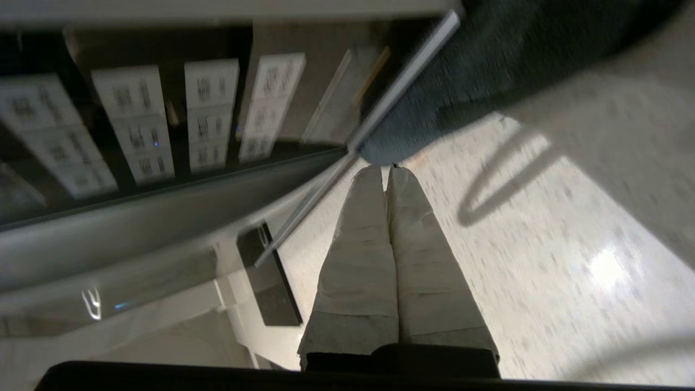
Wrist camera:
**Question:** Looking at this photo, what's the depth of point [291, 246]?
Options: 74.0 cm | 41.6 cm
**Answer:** 41.6 cm

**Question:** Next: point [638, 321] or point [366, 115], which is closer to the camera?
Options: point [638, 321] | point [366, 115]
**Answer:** point [638, 321]

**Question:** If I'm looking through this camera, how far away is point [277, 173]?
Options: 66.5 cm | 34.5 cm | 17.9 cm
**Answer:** 17.9 cm

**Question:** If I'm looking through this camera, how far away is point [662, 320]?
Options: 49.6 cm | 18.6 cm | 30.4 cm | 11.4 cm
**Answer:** 11.4 cm

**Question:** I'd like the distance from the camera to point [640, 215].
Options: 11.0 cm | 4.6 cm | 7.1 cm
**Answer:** 11.0 cm

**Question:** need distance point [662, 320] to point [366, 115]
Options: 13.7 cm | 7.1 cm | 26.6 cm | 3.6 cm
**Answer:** 13.7 cm

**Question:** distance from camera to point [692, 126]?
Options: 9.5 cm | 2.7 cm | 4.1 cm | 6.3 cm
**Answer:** 9.5 cm

